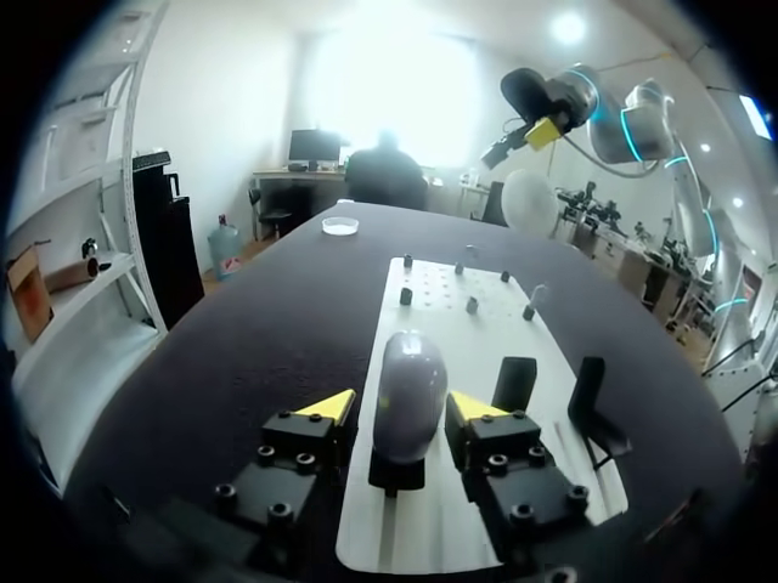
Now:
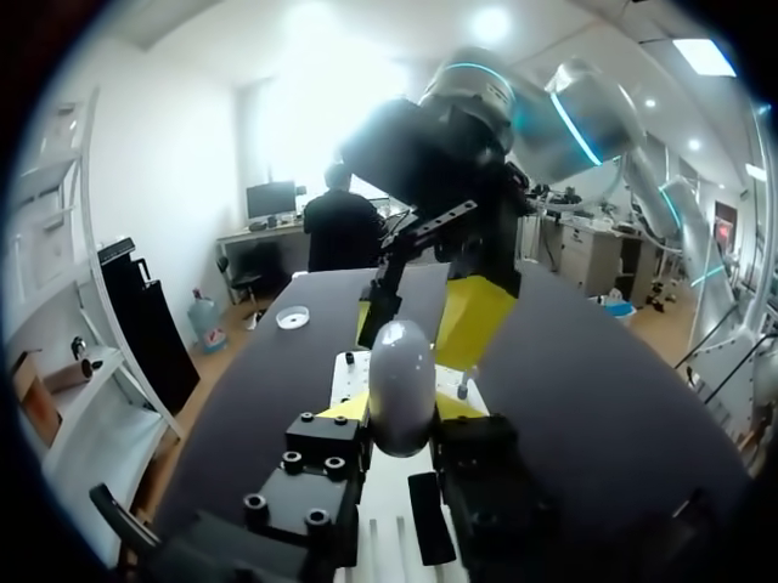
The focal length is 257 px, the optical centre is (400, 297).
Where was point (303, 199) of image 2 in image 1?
[348, 150]
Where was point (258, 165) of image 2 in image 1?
[307, 111]
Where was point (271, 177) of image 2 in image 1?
[318, 125]
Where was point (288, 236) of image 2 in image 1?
[326, 182]
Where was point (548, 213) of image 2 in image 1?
[587, 220]
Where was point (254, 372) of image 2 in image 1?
[290, 261]
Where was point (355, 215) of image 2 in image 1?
[402, 172]
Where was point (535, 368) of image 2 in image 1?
[586, 320]
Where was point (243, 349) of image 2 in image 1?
[279, 243]
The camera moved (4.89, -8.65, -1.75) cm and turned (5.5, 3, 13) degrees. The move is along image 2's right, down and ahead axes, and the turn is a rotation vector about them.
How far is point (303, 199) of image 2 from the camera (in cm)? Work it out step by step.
Same point in image 1: (348, 150)
Lens distortion: too large to triangulate
Depth by eye ≈ 246.2 cm
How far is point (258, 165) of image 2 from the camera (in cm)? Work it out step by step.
Same point in image 1: (307, 111)
Lens distortion: too large to triangulate
Depth by eye ≈ 232.4 cm
